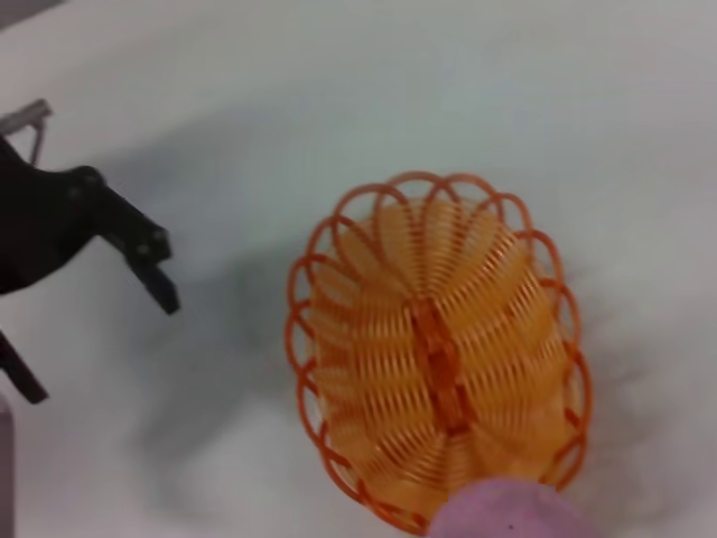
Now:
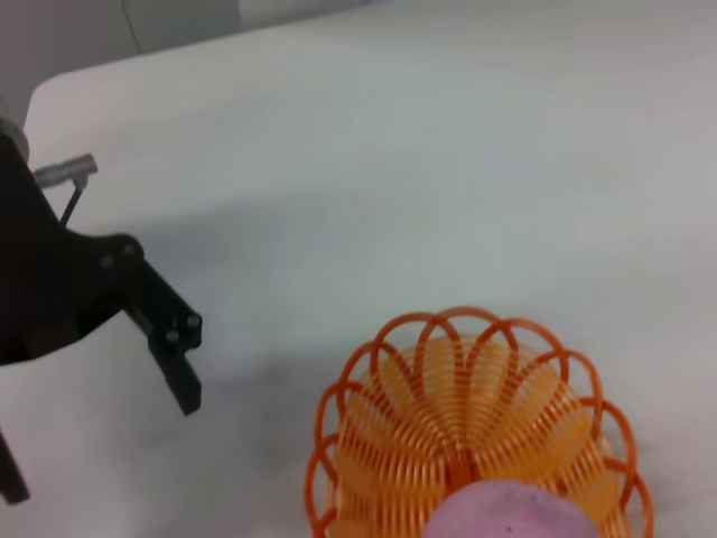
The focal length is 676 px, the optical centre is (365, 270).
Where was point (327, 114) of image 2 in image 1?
[268, 22]
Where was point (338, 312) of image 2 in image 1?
[302, 203]
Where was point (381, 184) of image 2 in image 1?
[328, 80]
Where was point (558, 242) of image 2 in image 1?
[498, 108]
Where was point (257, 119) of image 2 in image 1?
[201, 37]
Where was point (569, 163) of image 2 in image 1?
[504, 31]
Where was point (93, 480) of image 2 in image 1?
[104, 379]
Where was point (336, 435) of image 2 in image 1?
[309, 299]
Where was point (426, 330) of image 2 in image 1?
[377, 199]
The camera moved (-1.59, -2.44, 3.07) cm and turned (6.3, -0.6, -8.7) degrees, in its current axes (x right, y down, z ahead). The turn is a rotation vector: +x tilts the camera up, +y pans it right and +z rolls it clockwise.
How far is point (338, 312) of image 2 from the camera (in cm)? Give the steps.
Match in image 1: (302, 203)
Lens distortion: small
Without the rotation = (302, 203) rotated by (-6.3, 0.6, 8.7) degrees = (315, 269)
Parallax in y = 269 - 312 = -43 px
Pixels from centre = 269 - 270 = -1 px
Depth = (focal length * move down - pixels from centre * move ahead) / parallax = (676 * (-2.44) - (-1) * 3.07) / (-43) = (-1649.44 - (-3.07)) / (-43) = -1646.37 / (-43) = 38.3 cm
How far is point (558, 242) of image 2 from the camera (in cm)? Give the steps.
Match in image 1: (498, 108)
Lens distortion: small
Without the rotation = (498, 108) rotated by (-6.3, 0.6, 8.7) degrees = (520, 206)
Parallax in x = 520 - 558 = -38 px
Pixels from centre = 520 - 365 = 155 px
Depth = (focal length * move right - pixels from centre * move ahead) / parallax = (676 * (-1.59) - 155 * 3.07) / (-38) = (-1074.84 - 475.85) / (-38) = -1550.69 / (-38) = 40.8 cm
